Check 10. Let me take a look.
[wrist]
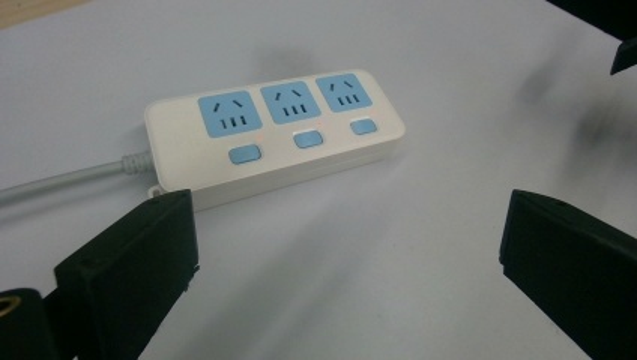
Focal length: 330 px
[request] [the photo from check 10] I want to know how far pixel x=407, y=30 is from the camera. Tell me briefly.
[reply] The depth is 0.348 meters.
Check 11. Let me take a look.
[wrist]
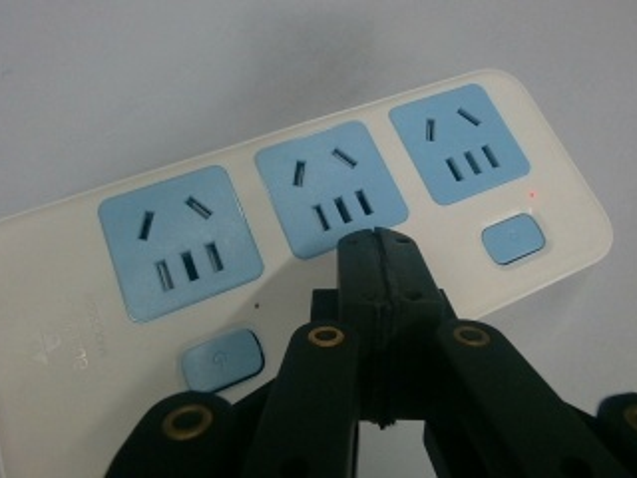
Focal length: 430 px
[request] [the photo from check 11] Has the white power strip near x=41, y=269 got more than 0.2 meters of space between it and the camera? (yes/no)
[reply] no
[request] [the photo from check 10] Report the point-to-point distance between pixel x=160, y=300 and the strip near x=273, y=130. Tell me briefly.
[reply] 0.149 meters or so.
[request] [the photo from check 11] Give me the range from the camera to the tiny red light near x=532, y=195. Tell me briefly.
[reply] Maybe 0.124 meters.
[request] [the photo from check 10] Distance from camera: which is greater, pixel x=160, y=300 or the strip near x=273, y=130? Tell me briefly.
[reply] The strip near x=273, y=130 sits farther back.
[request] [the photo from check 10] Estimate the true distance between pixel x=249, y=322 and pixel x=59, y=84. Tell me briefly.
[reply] It's about 0.215 meters.
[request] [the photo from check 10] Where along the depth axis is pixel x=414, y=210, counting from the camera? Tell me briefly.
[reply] 0.238 meters or so.
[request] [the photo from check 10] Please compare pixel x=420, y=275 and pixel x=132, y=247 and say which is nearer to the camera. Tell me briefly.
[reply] Pixel x=132, y=247.
